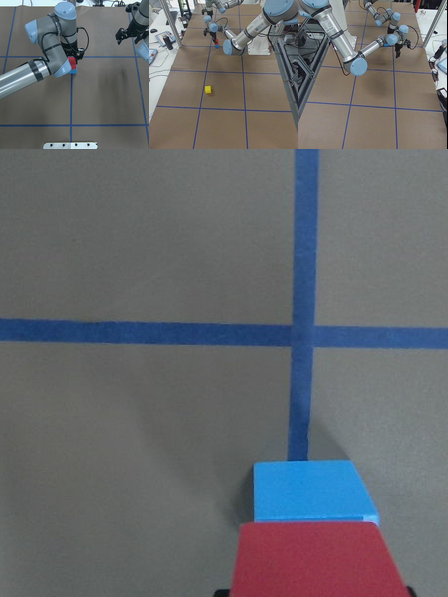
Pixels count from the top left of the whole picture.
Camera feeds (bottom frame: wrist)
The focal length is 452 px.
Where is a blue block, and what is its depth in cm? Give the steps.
Location: (309, 490)
Endpoints: (253, 489), (368, 492)
Apparent size = sqrt((368 - 253)**2 + (492 - 489)**2) = 115 px
True size ~ 4.8 cm
Depth = focal length * true size / apparent size = 452 * 4.8 / 115 = 18.9 cm
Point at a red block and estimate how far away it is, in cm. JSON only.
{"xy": [316, 558], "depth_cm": 15.1}
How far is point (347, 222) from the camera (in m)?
0.197
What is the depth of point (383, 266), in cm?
20.2
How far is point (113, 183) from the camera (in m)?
0.188
